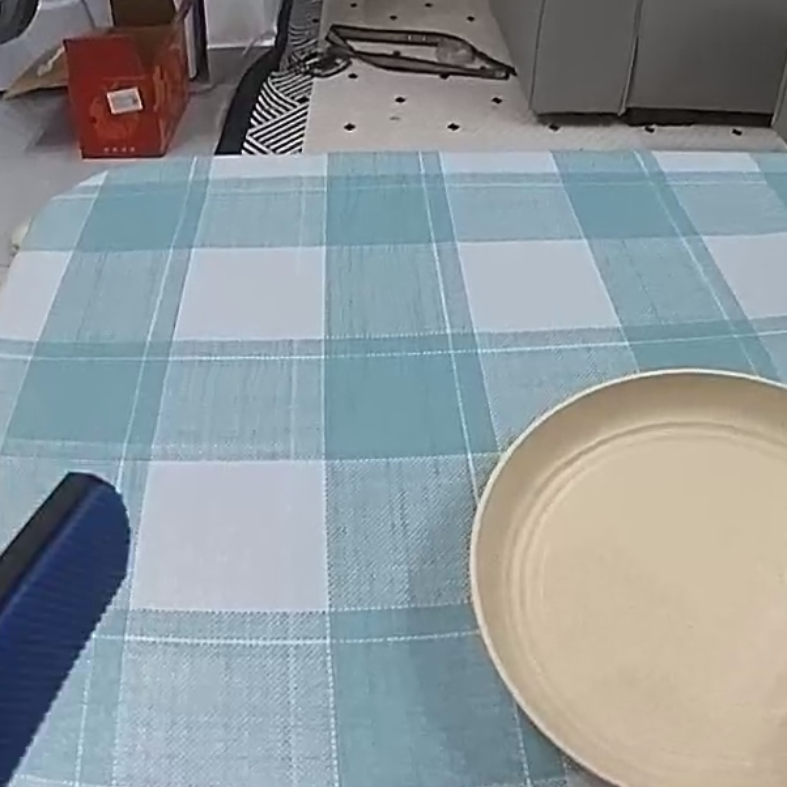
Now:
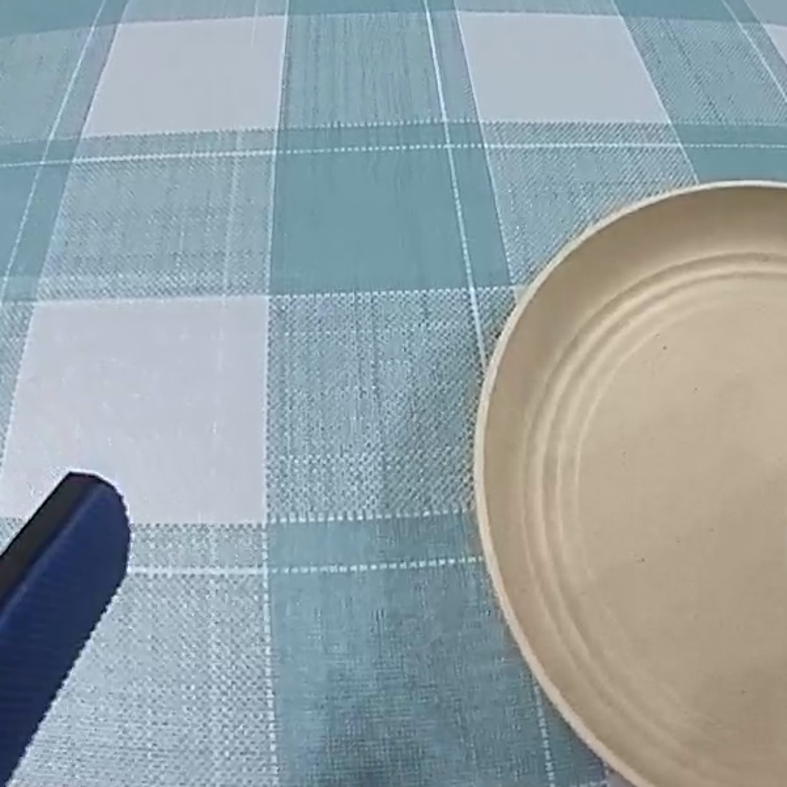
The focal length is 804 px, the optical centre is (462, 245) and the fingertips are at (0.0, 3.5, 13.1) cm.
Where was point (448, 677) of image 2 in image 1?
[455, 708]
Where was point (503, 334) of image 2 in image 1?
[490, 481]
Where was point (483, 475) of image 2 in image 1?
[476, 575]
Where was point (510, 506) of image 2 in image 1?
[496, 595]
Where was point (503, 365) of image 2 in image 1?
[490, 501]
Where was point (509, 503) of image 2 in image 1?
[495, 594]
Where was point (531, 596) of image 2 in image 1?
[514, 654]
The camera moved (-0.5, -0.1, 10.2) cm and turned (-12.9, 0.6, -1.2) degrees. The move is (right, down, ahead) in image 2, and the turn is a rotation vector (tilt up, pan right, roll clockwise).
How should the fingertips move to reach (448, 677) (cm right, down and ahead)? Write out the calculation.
Match in image 1: (455, 708)
Lens distortion: too large to triangulate
Depth by eye: about 16.8 cm
Right of the camera: about -0.3 cm
Down from the camera: about 10.1 cm
From the fingertips = (right, down, depth) - fingertips = (-0.3, 10.1, 16.8) - (0.0, 3.5, 13.1) = (-0.3, 6.6, 3.7) cm
Between the fingers? no
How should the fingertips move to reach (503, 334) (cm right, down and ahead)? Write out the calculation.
Match in image 1: (490, 481)
Lens distortion: too large to triangulate
Depth by eye: about 19.8 cm
Right of the camera = (x - centre x) * depth / focal length = (503 - 462) * 19.8 / 804 = 1.0 cm
Down from the camera = (y - centre y) * depth / focal length = (334 - 245) * 19.8 / 804 = 2.2 cm
From the fingertips = (right, down, depth) - fingertips = (1.0, 2.2, 19.8) - (0.0, 3.5, 13.1) = (1.0, -1.3, 6.7) cm
Between the fingers? no
